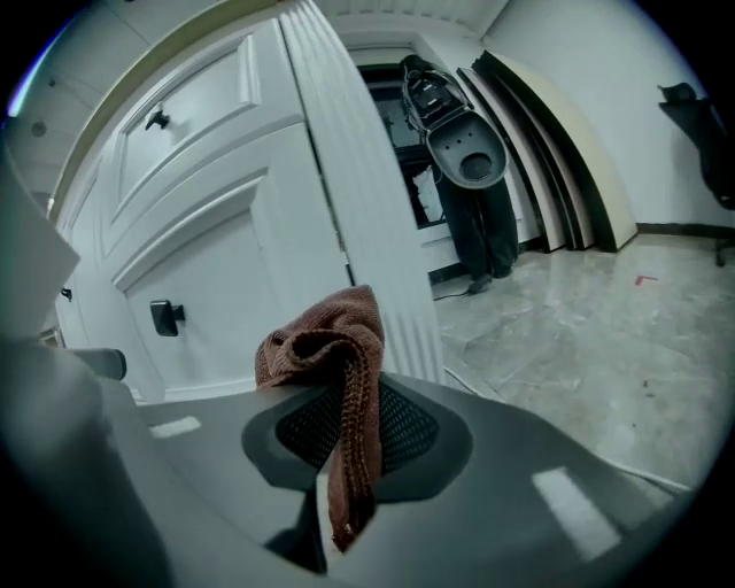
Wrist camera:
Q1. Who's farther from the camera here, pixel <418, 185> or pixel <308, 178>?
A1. pixel <418, 185>

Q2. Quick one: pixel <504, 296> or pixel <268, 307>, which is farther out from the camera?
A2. pixel <504, 296>

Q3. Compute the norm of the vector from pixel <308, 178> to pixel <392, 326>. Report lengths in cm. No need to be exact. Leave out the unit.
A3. 11

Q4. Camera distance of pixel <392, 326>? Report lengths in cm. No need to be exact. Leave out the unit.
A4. 12

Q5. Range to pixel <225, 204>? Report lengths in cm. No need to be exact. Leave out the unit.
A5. 9

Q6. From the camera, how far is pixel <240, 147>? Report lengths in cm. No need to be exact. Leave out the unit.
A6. 9

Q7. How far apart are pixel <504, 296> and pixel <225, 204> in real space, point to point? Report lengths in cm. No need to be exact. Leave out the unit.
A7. 87

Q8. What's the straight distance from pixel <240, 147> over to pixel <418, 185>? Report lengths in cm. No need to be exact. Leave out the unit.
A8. 150

